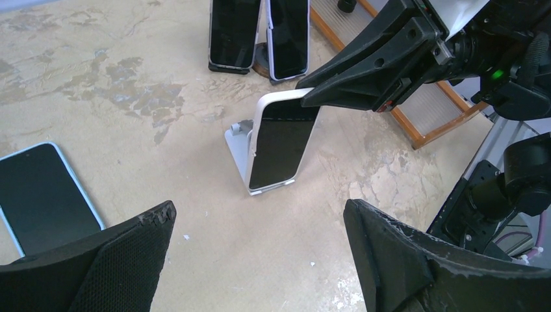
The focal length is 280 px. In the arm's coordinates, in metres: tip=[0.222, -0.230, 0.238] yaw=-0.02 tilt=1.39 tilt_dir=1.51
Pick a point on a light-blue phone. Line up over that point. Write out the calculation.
Light-blue phone: at (45, 195)
Going straight down, the gripper lands at: (231, 276)
Offset right in the picture ≈ -0.221 m
Offset up in the picture ≈ 0.075 m
Picture right, in the arm's axes = (cos(yaw), sin(yaw)) = (cos(-0.02), sin(-0.02)) = (1.000, -0.020)
Picture up, in the arm's axes = (-sin(yaw), cos(yaw)) = (0.020, 1.000)
Move = offset right · picture right + offset up · picture up = -0.221 · (1.000, -0.020) + 0.075 · (0.020, 1.000) = (-0.220, 0.079) m
New position = tip + move = (0.222, -0.230) + (-0.220, 0.079) = (0.002, -0.151) m
Distance to move = √((-0.220)² + 0.079²) = 0.234 m
Lined up before the move (within 0.02 m)? 0.234 ≥ 0.02, so no
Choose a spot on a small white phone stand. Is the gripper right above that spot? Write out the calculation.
Small white phone stand: at (237, 139)
Going straight down, the gripper lands at: (231, 276)
Offset right in the picture ≈ -0.009 m, after correcting for the viewing angle (in raw pixels, the point is right of the landing spot)
Offset up in the picture ≈ 0.193 m
Picture right, in the arm's axes = (cos(yaw), sin(yaw)) = (cos(-0.02), sin(-0.02)) = (1.000, -0.020)
Picture up, in the arm's axes = (-sin(yaw), cos(yaw)) = (0.020, 1.000)
Move = offset right · picture right + offset up · picture up = -0.009 · (1.000, -0.020) + 0.193 · (0.020, 1.000) = (-0.005, 0.193) m
New position = tip + move = (0.222, -0.230) + (-0.005, 0.193) = (0.217, -0.037) m
Distance to move = √((-0.005)² + 0.193²) = 0.193 m
Lined up (within 0.02 m)? 0.193 ≥ 0.02, so no
